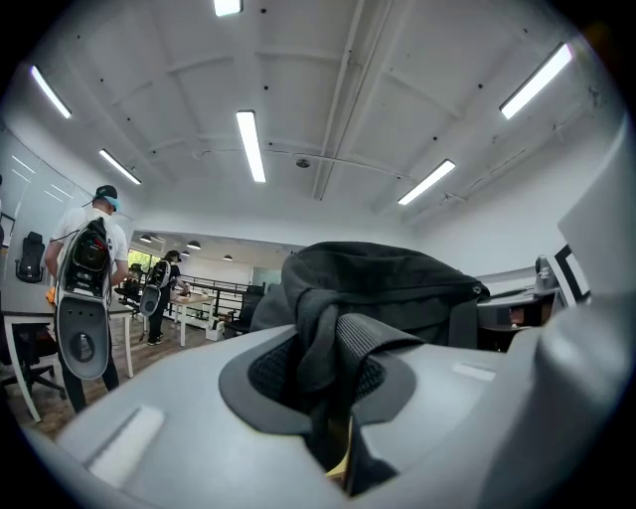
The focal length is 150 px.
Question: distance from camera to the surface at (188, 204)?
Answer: 315.0 cm

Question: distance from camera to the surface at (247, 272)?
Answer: 532.2 cm

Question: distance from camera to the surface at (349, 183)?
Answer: 326.6 cm

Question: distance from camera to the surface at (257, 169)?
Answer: 198.8 cm

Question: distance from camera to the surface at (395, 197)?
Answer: 329.4 cm

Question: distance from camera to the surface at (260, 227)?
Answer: 335.8 cm

